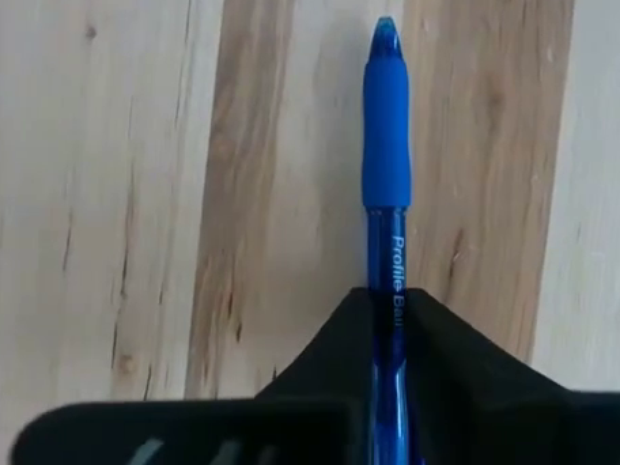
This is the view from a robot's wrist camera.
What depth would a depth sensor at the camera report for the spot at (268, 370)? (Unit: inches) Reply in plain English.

The distance between the lens and the spot at (268, 370) is 4.1 inches.

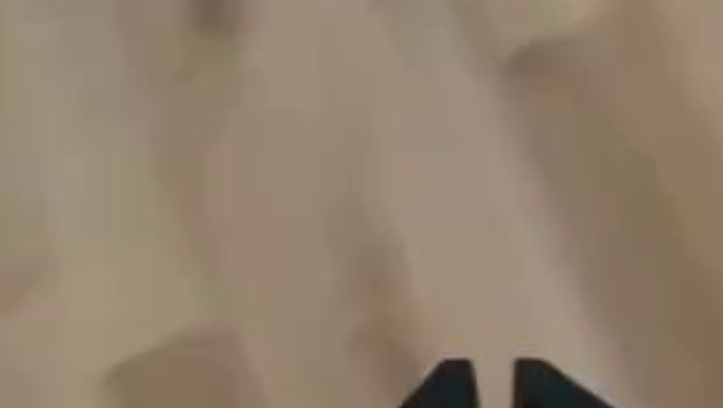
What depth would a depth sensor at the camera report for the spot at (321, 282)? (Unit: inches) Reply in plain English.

The distance between the lens and the spot at (321, 282) is 9.4 inches.

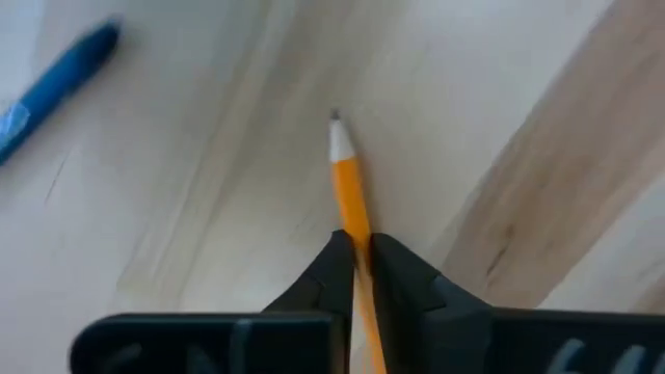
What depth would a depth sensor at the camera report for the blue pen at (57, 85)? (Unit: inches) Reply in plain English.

The distance between the lens and the blue pen at (57, 85) is 3.7 inches.

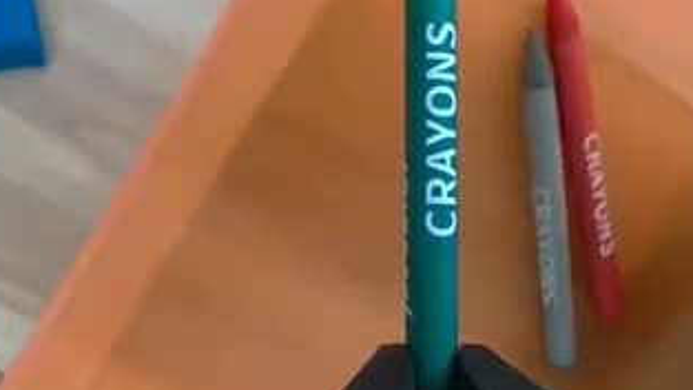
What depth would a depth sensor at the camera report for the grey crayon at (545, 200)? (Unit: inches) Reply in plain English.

The distance between the lens and the grey crayon at (545, 200) is 7.2 inches.

